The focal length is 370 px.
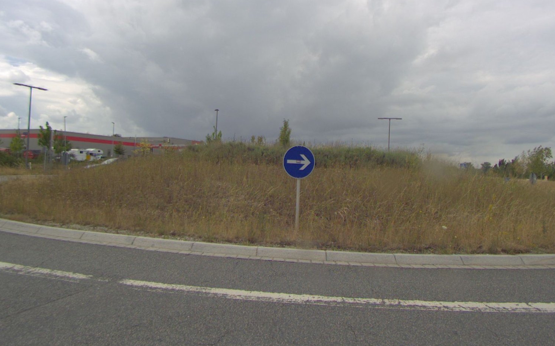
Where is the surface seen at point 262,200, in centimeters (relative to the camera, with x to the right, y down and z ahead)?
(-35, 63, 873)

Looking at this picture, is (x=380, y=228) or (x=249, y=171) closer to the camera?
(x=380, y=228)

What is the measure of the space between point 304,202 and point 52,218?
5347mm

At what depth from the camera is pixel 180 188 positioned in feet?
32.9

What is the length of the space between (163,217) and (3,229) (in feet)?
9.28

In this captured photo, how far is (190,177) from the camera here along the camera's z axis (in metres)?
10.8

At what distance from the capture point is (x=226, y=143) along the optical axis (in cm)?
1456

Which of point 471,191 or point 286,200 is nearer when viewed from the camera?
point 286,200

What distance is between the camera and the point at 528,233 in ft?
23.3

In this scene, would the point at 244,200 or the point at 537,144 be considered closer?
the point at 244,200

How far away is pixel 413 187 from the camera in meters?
9.88

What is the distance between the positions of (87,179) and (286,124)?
8380mm

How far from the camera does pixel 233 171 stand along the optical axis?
11.4 m

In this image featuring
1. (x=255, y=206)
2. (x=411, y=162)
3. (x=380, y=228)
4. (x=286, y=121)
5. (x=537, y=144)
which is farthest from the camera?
(x=537, y=144)

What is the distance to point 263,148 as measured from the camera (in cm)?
1350

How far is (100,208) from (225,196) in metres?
2.88

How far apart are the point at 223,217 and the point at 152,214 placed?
140 centimetres

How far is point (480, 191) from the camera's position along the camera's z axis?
11.0 metres

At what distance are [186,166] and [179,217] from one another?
129 inches

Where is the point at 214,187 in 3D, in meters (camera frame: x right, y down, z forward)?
(-1.71, 0.38, 9.79)

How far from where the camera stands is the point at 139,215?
6.99 meters

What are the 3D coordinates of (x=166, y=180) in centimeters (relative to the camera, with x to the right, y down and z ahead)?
(-321, 21, 1047)

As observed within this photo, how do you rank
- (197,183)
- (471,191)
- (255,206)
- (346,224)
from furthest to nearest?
(471,191), (197,183), (255,206), (346,224)
